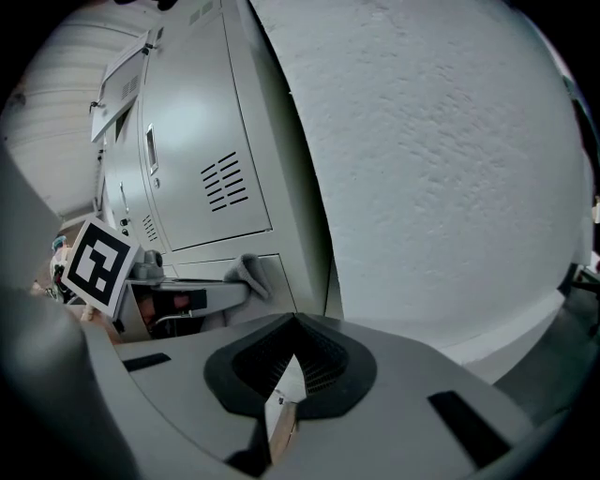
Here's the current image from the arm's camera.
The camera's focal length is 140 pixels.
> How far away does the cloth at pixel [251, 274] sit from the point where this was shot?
17.2 cm.
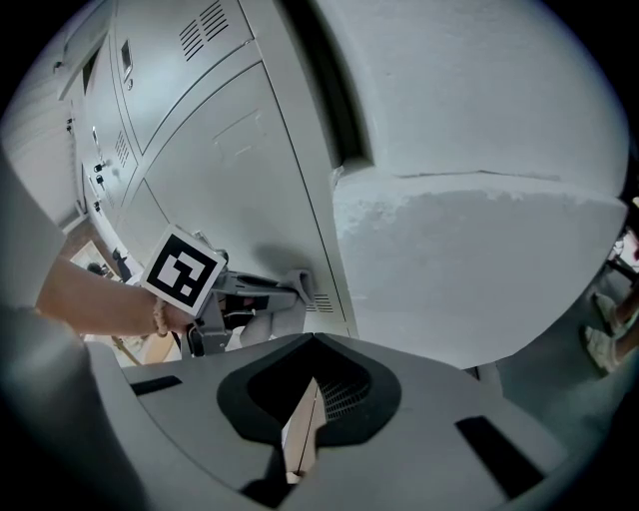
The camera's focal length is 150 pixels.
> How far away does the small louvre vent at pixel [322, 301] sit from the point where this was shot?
28.0 cm.
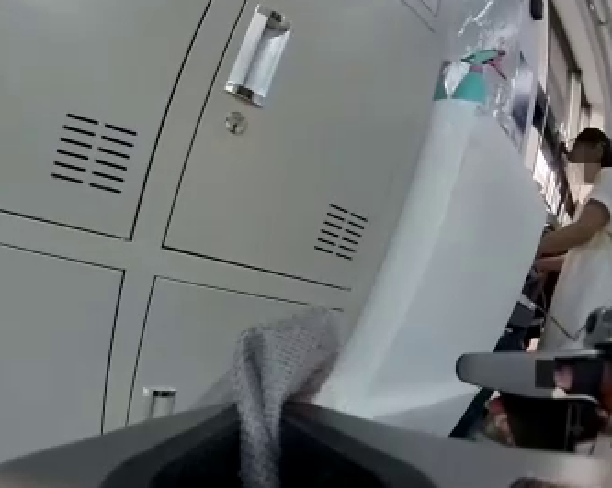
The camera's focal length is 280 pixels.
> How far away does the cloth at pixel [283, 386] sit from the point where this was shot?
9.1 cm.
